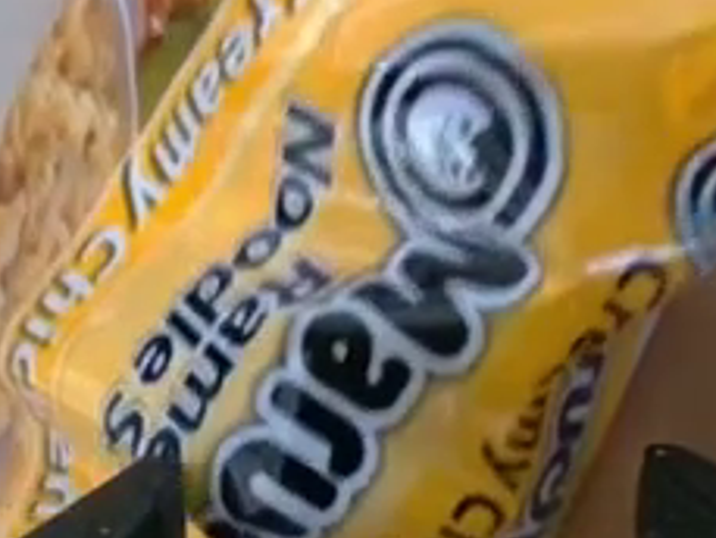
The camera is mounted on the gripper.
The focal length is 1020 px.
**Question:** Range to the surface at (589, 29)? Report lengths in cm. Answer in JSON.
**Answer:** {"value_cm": 10}

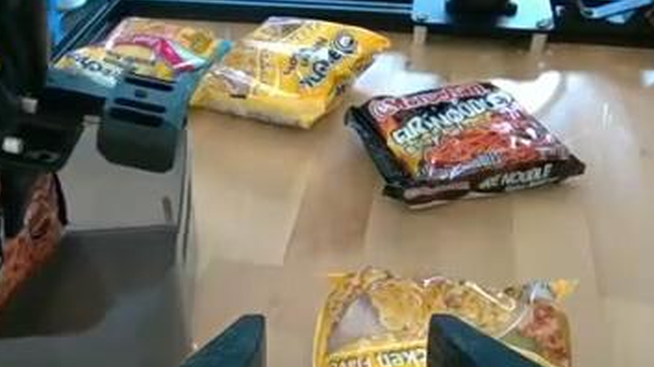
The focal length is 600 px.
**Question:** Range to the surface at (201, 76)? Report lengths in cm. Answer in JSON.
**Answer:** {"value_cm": 48}

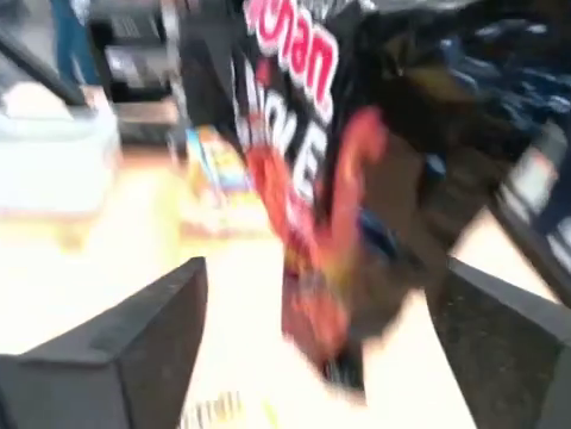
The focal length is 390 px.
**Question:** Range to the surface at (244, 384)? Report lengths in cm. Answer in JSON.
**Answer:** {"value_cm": 29}

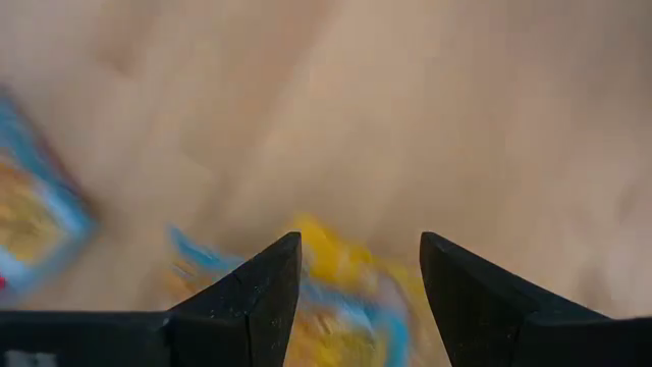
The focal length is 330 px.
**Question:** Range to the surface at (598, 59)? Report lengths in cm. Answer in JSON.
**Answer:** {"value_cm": 23}

